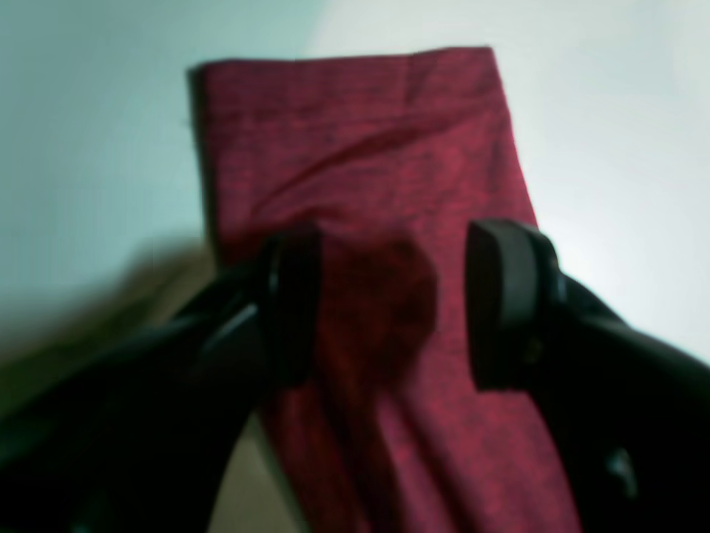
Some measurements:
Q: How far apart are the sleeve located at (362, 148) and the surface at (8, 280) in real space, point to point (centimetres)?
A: Best guess: 10.2 cm.
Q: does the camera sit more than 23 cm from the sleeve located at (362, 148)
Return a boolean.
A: False
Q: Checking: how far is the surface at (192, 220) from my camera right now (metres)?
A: I'd say 0.121 m.
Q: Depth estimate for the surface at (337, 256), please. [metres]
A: Its depth is about 0.128 m.
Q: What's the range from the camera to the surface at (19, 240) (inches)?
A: About 4.4 in from the camera.
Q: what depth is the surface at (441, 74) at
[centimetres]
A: Maybe 14.3 cm.
